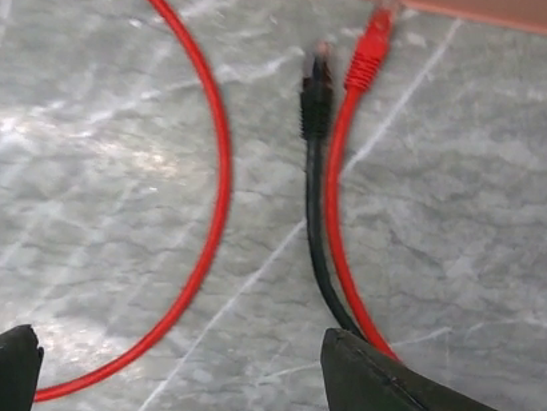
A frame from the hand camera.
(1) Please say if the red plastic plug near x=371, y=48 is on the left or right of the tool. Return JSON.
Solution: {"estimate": "right"}
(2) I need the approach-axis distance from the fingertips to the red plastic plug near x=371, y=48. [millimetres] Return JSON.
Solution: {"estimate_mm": 145}
